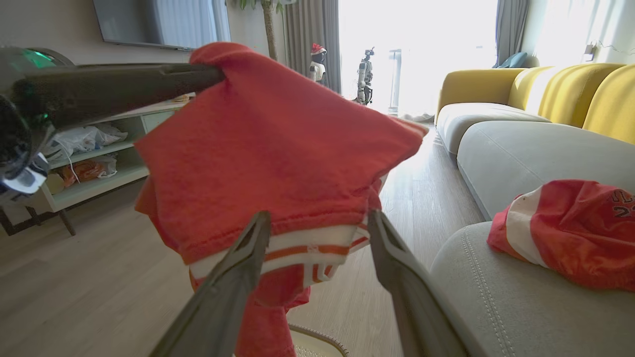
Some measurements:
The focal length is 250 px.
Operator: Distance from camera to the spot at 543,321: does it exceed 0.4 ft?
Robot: yes
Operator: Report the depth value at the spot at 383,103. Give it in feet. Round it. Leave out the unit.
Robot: 12
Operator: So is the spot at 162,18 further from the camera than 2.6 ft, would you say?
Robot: yes
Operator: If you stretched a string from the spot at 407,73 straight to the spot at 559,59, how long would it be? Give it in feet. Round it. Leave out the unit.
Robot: 6
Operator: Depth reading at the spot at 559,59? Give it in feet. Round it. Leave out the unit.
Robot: 7
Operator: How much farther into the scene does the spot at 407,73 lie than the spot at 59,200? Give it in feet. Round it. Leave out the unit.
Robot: 8
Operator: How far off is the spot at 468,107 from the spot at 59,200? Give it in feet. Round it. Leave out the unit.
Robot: 9
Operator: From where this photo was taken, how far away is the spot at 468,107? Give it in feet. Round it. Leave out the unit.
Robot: 7
